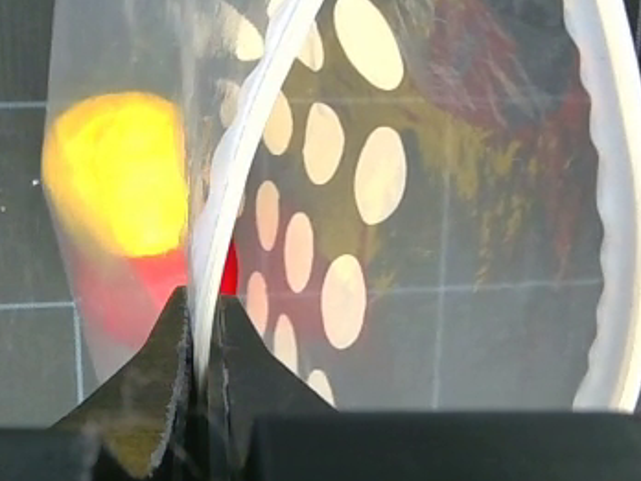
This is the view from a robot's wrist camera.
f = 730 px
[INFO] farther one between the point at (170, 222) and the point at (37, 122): the point at (37, 122)
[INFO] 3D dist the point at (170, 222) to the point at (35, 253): 0.19 m
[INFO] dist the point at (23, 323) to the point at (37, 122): 0.11 m
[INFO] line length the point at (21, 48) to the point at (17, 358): 0.17 m
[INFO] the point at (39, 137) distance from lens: 0.36 m
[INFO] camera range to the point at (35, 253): 0.37 m
